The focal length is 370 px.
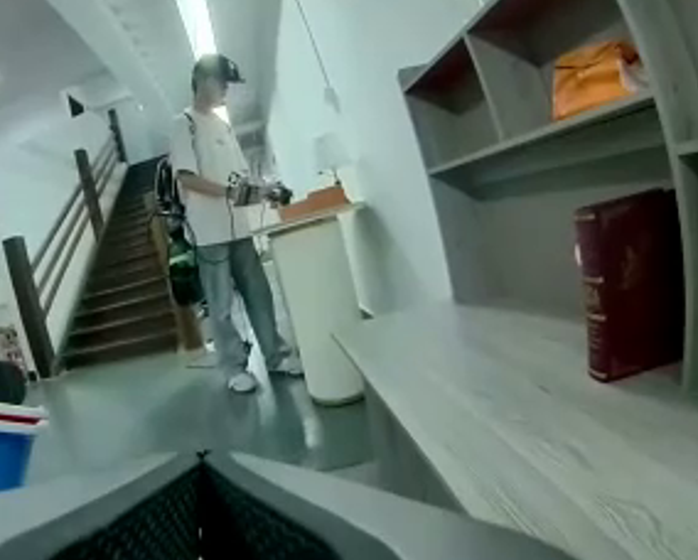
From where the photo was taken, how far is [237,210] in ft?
5.619

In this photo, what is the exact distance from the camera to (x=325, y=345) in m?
1.491

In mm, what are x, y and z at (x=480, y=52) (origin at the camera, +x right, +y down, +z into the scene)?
(259, -396, 638)

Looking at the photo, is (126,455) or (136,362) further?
(136,362)

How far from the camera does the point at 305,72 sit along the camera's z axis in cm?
216.5

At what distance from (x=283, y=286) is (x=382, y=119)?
76.9cm

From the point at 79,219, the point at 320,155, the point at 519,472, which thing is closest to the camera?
the point at 519,472

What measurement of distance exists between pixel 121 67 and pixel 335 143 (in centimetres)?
211.4

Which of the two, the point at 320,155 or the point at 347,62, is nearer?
the point at 347,62

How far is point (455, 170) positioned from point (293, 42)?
1809 millimetres

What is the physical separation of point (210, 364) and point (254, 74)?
10.040 feet

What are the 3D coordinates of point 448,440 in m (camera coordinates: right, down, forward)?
(0.128, 0.192, 0.456)

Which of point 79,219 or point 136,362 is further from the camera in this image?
point 79,219

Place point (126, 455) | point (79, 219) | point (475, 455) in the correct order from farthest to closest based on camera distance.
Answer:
point (79, 219) > point (126, 455) > point (475, 455)

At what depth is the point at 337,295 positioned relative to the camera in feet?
4.918

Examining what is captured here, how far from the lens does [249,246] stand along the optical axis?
1772 mm

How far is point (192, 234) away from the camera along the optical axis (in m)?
1.666

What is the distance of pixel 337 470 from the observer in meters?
1.112

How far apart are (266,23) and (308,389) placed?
2.722 meters

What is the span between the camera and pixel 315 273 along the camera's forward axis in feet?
4.800

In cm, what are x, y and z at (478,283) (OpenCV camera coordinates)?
(33.8, 1.0, 101.8)

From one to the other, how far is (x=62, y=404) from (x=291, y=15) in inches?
115.36

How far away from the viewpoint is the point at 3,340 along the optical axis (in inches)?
90.60
